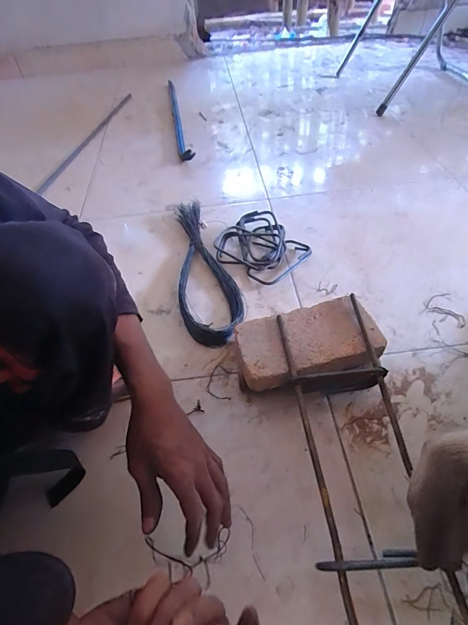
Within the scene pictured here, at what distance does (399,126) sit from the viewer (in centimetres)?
110.9

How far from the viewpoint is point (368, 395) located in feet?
1.779

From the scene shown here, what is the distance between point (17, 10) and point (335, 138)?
128.0 cm

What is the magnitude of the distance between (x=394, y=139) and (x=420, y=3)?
3.213 ft

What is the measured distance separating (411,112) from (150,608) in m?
1.417

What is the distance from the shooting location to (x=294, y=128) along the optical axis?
1.108m

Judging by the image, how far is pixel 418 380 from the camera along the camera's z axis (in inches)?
21.92

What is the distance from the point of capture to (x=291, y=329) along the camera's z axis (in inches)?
20.33

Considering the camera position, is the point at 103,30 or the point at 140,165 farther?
the point at 103,30

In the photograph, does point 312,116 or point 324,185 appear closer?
point 324,185

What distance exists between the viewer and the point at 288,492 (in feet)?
1.539

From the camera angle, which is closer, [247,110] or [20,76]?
[247,110]

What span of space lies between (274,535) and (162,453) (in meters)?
0.230

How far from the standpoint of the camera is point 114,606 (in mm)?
246

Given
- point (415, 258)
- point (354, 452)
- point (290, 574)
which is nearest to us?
point (290, 574)

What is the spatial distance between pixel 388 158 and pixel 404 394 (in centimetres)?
76.9

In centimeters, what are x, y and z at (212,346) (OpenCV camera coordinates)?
(-4.0, 6.1, 61.7)

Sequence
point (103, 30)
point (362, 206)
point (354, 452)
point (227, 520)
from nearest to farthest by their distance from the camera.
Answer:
point (227, 520), point (354, 452), point (362, 206), point (103, 30)

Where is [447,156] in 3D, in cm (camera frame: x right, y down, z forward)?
(61.5, -44.9, 98.6)

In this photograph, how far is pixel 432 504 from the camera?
303mm

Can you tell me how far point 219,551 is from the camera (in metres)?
0.358

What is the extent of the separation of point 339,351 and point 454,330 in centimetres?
27.4

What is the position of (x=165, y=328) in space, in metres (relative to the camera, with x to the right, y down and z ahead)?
(-0.131, 0.031, 0.654)
